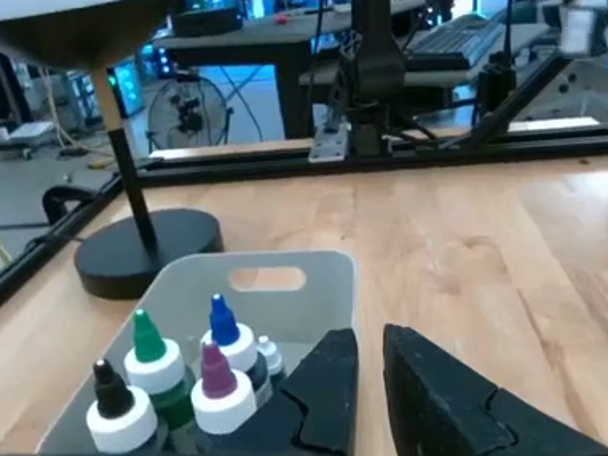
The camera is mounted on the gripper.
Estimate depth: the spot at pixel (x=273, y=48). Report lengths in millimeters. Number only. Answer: 1143
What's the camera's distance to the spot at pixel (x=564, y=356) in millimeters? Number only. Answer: 360
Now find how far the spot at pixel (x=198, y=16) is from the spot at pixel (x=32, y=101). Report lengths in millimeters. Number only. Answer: 4278
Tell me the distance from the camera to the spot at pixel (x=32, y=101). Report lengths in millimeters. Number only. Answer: 4832
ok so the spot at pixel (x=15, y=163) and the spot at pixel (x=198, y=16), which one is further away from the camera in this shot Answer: spot at pixel (x=15, y=163)
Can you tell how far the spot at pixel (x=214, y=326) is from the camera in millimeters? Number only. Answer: 255
